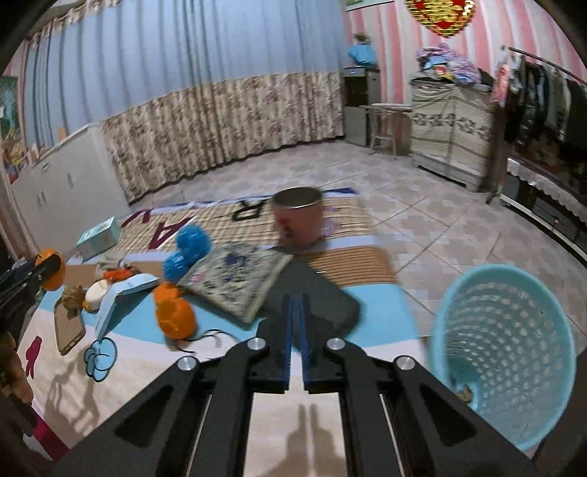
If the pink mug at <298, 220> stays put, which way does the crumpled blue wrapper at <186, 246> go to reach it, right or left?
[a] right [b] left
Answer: a
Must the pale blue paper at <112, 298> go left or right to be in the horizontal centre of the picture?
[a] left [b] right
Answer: b
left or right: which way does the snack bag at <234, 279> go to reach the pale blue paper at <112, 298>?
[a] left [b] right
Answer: a
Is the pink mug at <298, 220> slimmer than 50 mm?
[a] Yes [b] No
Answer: b
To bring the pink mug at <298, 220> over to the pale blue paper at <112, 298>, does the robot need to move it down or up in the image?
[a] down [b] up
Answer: a
